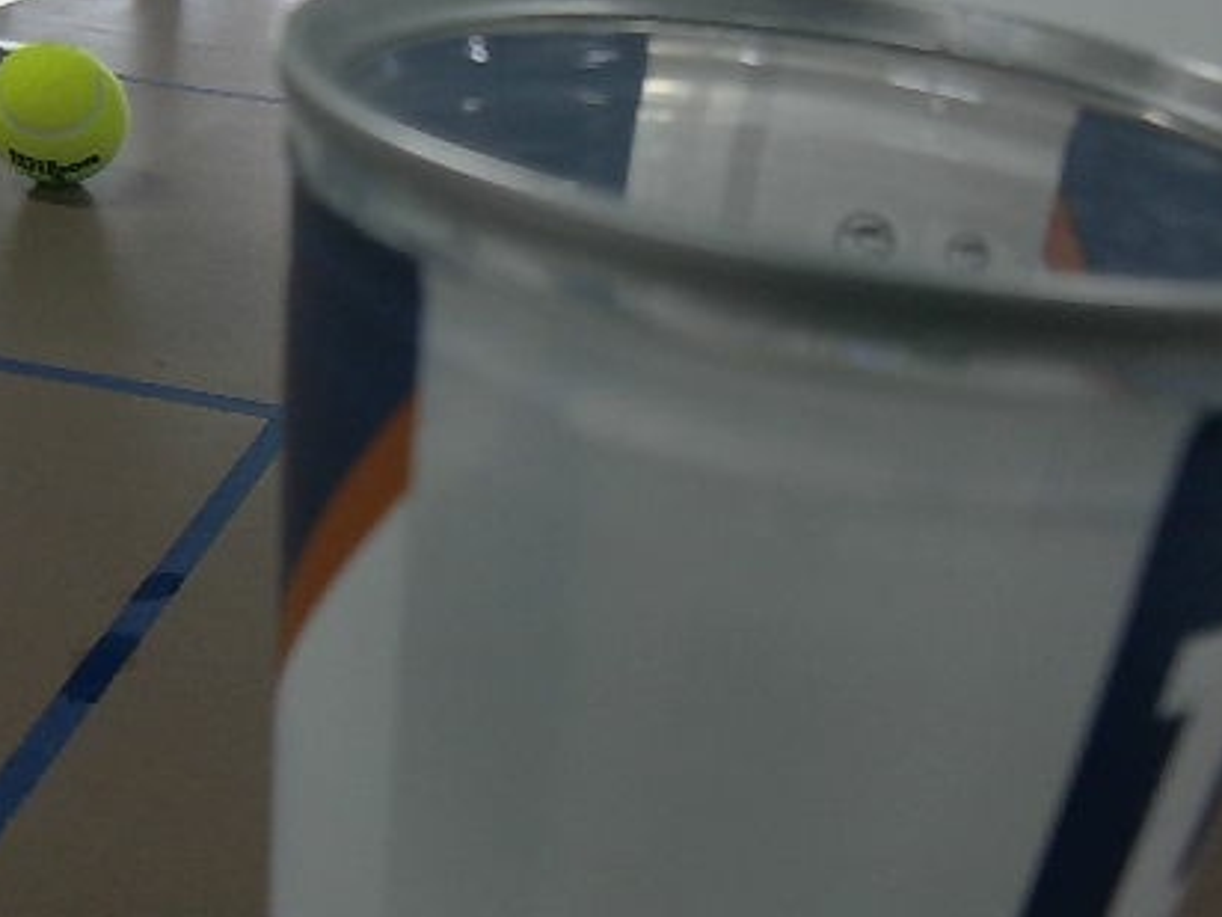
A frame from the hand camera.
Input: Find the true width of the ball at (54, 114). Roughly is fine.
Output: 6 cm
